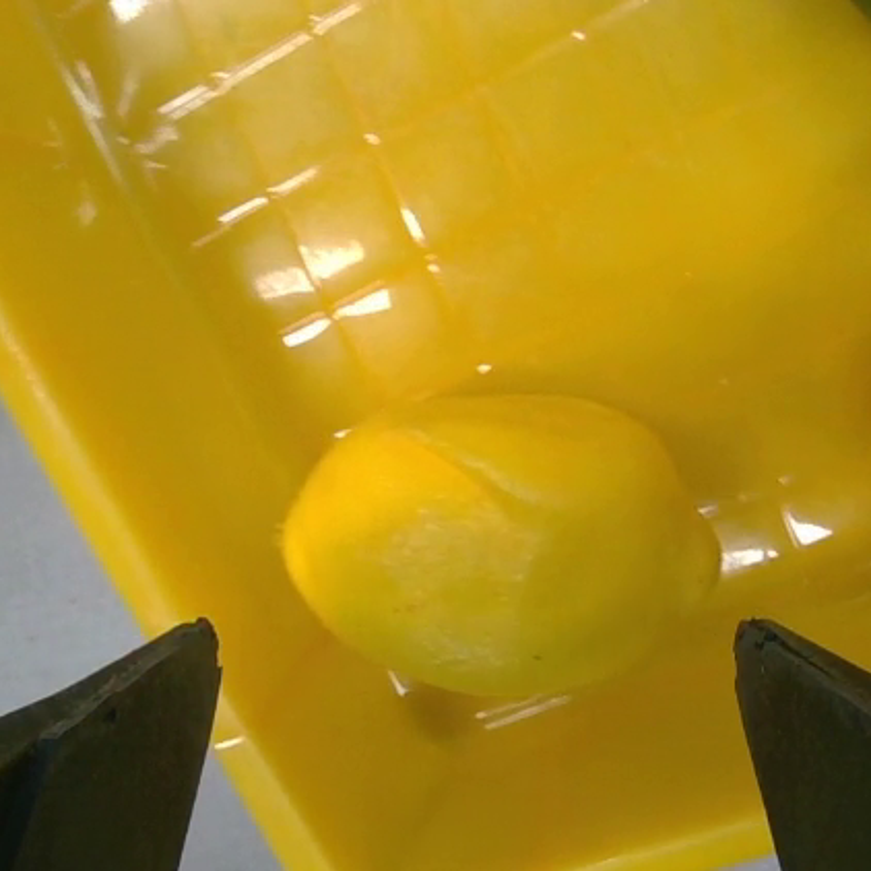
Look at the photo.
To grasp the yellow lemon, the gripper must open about 6 centimetres.
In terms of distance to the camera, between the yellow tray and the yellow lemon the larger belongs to the yellow tray.
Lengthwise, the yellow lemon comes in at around 9 centimetres.
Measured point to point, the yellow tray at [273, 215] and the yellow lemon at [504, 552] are 10 centimetres apart.
